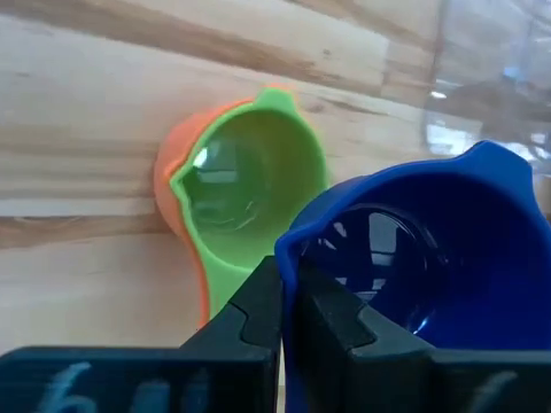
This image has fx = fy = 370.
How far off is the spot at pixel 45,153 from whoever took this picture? 17.2 centimetres
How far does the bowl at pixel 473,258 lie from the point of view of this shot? 12.8 centimetres
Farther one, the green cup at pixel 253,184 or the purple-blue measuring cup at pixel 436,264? The green cup
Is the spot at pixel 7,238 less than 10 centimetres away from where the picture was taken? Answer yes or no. No
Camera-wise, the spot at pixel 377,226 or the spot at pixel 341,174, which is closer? The spot at pixel 377,226
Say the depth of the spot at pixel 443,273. 13.7 centimetres
